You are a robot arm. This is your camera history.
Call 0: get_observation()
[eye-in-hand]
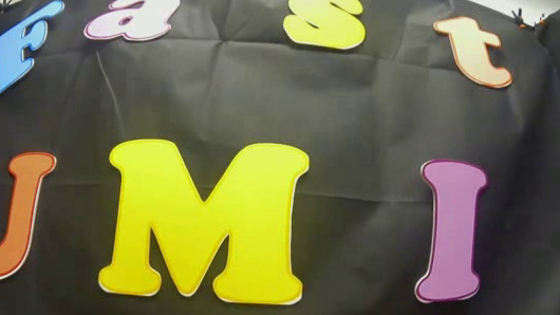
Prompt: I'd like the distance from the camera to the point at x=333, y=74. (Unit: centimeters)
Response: 69.1 cm

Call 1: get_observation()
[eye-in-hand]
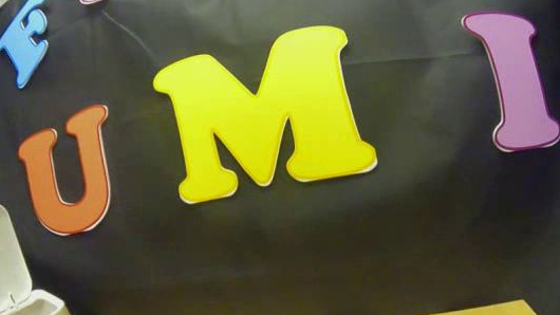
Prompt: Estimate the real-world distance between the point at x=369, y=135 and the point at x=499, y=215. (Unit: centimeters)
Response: 28.1 cm

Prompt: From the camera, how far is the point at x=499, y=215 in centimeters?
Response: 50.4 cm

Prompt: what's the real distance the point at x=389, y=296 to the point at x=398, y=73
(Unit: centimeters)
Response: 45.3 cm

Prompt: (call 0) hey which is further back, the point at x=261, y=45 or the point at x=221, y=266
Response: the point at x=261, y=45

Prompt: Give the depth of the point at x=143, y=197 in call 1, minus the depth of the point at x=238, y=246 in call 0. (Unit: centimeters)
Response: 9.6 cm

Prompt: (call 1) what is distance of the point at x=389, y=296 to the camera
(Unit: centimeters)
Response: 56.1 cm

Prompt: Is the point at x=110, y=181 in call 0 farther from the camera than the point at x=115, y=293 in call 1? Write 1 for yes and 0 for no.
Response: 0

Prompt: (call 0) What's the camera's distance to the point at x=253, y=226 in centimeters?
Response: 51.8 cm

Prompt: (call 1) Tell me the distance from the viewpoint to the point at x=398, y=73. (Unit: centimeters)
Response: 51.7 cm

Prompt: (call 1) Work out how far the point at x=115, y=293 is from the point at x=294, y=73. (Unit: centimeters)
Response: 62.8 cm

